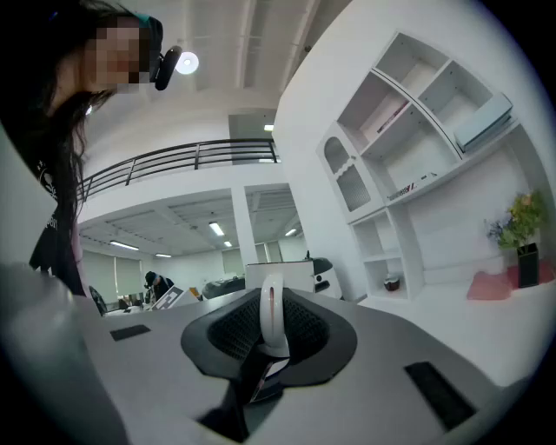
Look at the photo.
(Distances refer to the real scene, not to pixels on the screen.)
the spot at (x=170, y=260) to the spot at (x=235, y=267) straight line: 3.4 m.
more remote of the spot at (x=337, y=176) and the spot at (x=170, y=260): The spot at (x=170, y=260).
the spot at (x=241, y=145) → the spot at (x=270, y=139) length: 0.7 m.
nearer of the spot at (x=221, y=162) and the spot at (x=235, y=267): The spot at (x=221, y=162).
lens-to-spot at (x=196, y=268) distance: 5.7 m.
